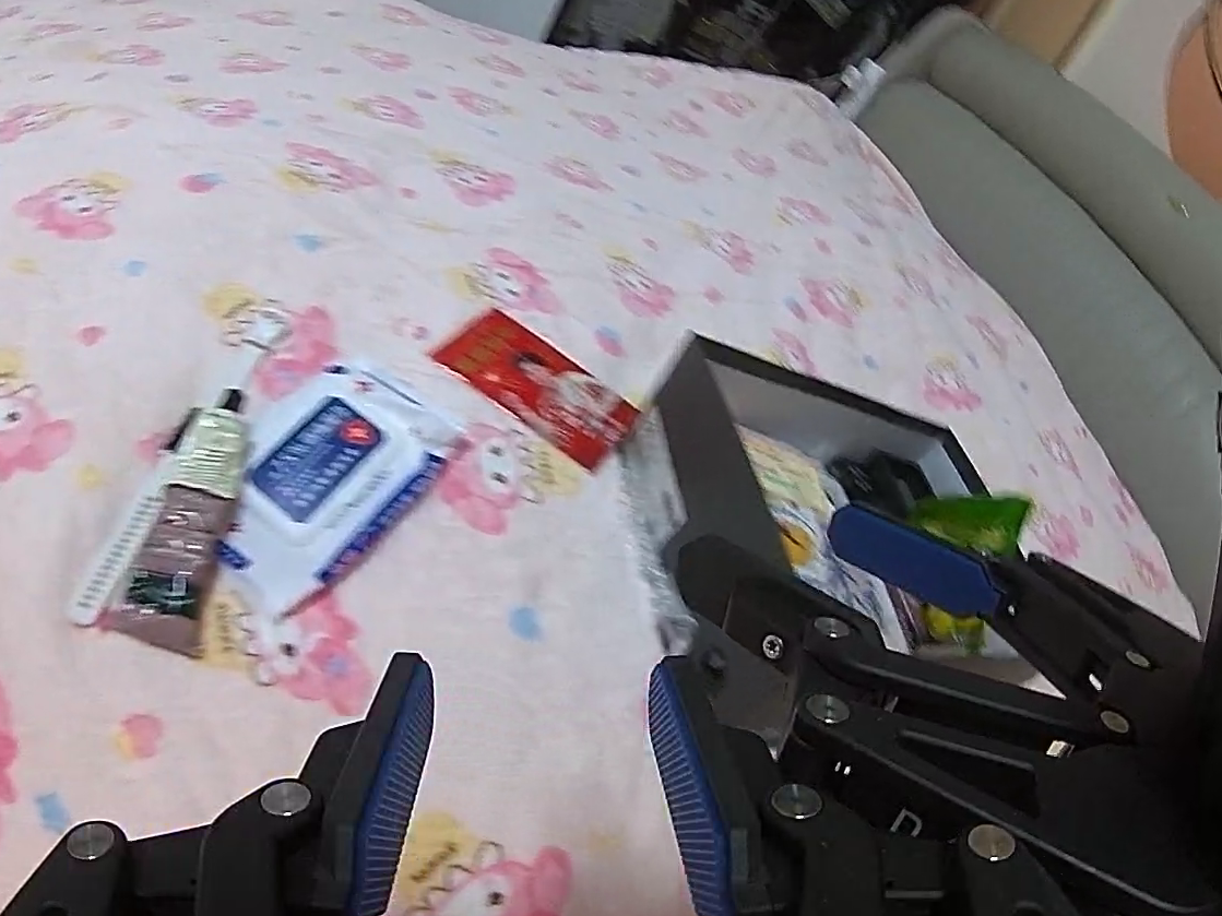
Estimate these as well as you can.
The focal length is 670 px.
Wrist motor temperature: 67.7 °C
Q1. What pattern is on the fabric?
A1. The fabric is printed with pink cartoon characters and small coloured spots.

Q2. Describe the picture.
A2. Black gripper fingers with blue pads reach over a pink cartoon-print cloth holding a tube, a white and blue packet, a red packet and an open box of items.

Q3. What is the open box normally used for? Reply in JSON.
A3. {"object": "open box", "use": "holding and storing items"}

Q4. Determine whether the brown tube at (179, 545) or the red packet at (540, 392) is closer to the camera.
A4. brown tube

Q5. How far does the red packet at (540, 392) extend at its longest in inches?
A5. 5.5

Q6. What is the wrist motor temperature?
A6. The wrist motor temperature is 67.7 °C.

